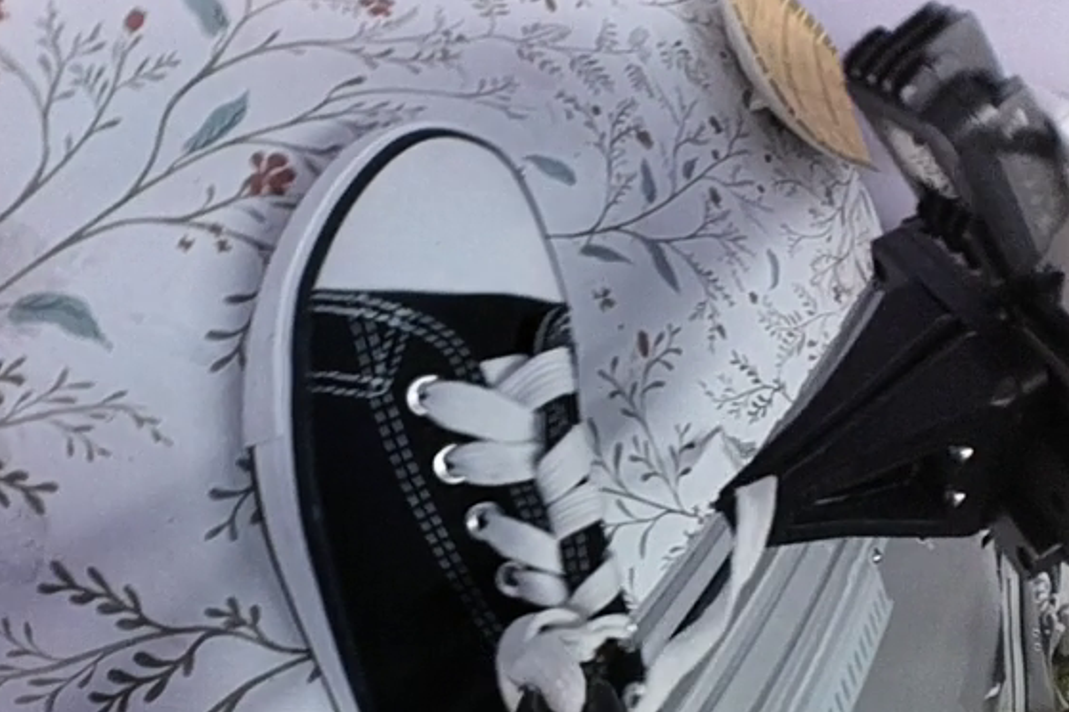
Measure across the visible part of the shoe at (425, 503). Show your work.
Actual size ≈ 7.8 cm
Opposite edges: (280, 562), (587, 438)
Apparent size = sqrt((587 - 280)^2 + (562 - 438)^2) = 331 px
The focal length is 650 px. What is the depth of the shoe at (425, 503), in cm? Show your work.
Depth = focal length * actual size / apparent size = 650 * 7.8 / 331 = 15.3 cm
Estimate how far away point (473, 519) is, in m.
0.149
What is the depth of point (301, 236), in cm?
14.2
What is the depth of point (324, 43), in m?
0.187
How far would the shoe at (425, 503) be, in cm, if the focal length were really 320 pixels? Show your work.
Depth = focal length * actual size / apparent size = 320 * 7.8 / 331 = 7.5 cm
